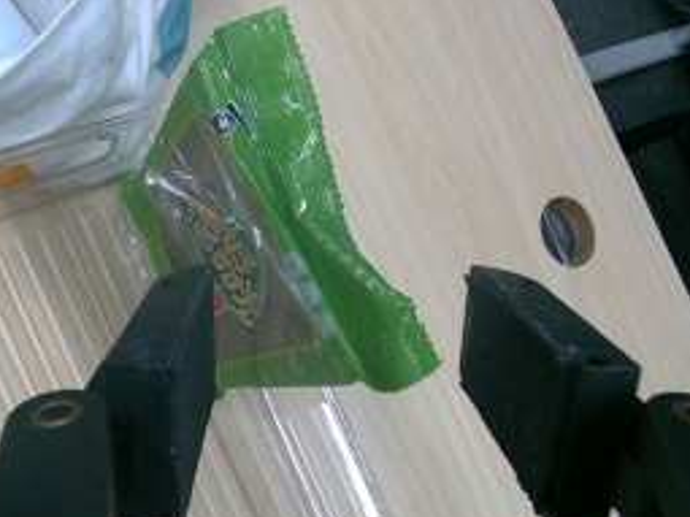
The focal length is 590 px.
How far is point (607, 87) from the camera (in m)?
1.325
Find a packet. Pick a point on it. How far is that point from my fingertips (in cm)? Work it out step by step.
Where the fingertips would meet: at (335, 307), depth ≈ 11.2 cm
Packet: at (231, 196), depth ≈ 18.9 cm
Ahead = object depth − fingertip depth = 18.9 − 11.2 = 7.7 cm
Right of the fingertips ≈ -2.7 cm
Down from the fingertips ≈ -3.1 cm
Distance = √(ahead² + right² + down²) = √(7.7² + (-2.7)² + (-3.1)²) = 8.7 cm
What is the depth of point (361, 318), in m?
0.166
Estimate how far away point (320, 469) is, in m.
0.309
